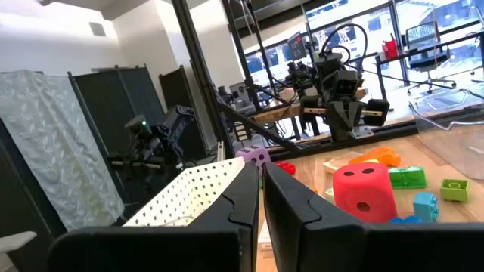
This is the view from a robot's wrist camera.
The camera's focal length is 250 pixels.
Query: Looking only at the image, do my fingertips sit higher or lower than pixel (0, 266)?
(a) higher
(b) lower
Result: (a)
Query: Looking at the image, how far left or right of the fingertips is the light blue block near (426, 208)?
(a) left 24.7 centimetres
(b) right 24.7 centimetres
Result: (b)
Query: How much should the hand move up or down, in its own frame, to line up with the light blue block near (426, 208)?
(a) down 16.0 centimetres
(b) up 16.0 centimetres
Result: (a)
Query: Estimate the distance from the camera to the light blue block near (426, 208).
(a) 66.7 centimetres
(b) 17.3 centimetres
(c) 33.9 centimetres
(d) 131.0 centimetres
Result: (c)
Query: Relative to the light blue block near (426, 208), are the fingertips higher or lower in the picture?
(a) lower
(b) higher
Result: (b)
